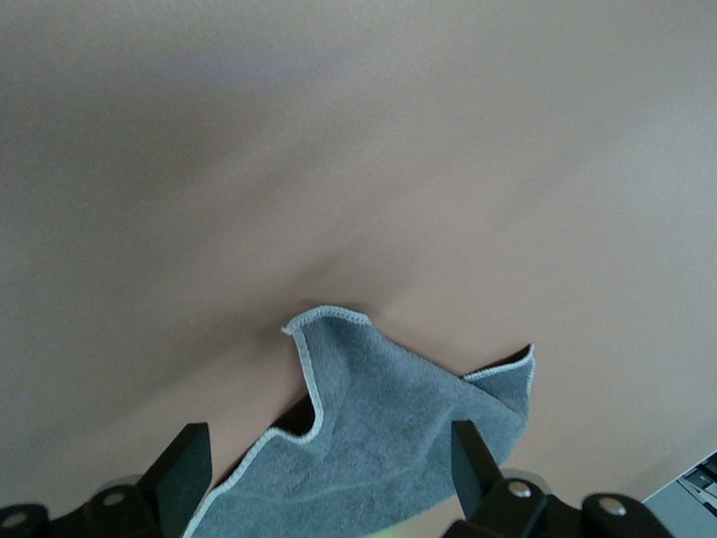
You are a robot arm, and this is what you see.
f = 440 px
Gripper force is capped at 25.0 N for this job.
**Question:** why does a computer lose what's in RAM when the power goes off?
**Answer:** RAM is volatile, so it needs power to keep its data.

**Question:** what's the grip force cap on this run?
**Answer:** 25.0 N

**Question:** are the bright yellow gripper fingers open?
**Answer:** The fingers are black, not yellow, and they're spread apart.

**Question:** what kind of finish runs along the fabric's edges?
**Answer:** The edges have a lighter stitched border.

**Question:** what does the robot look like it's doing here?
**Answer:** It seems to be handling a blue-grey cloth, maybe to pick it up or fold it.

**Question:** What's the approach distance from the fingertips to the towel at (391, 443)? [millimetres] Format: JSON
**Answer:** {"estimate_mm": 122}

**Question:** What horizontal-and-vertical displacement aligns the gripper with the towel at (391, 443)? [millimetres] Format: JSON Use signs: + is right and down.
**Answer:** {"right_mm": 32, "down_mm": 72}

